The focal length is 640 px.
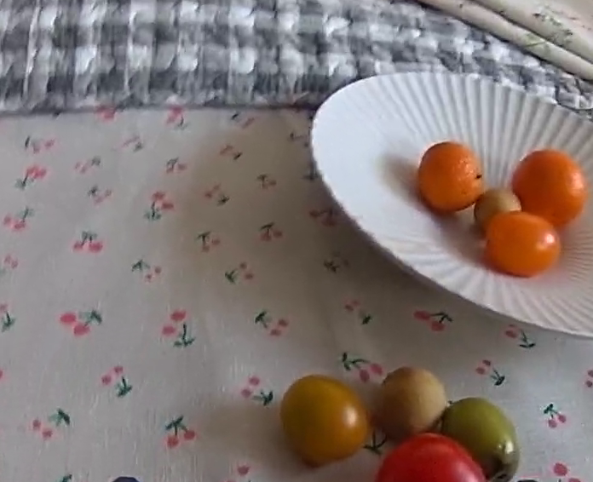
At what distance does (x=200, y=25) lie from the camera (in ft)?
1.265

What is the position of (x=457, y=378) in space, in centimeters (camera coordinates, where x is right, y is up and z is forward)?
(6.8, -5.7, 25.6)

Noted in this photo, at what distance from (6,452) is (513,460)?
18.5 cm

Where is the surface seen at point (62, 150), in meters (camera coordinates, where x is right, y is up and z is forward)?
(-0.132, 0.055, 0.343)

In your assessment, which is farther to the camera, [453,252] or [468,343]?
[453,252]

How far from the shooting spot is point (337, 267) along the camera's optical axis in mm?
295

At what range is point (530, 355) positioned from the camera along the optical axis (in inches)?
10.71

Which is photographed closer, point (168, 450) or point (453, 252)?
point (168, 450)

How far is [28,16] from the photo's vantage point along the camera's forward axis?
36.4cm

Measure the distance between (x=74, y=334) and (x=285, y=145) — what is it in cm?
17.1

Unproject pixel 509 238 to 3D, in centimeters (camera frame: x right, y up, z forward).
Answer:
(10.2, 0.3, 29.4)

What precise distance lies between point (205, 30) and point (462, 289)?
0.794ft

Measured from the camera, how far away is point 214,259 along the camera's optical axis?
0.290 metres

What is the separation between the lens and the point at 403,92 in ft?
1.214

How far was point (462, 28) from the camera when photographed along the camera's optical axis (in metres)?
0.439

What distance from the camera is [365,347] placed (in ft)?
0.860

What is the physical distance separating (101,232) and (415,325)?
153 mm

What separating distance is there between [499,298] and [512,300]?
0.041ft

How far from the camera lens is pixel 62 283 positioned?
26.9 cm

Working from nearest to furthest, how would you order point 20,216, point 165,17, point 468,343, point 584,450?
point 584,450 → point 468,343 → point 20,216 → point 165,17

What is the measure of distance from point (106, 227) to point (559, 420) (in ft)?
0.740

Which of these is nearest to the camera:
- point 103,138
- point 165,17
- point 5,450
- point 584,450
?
point 5,450
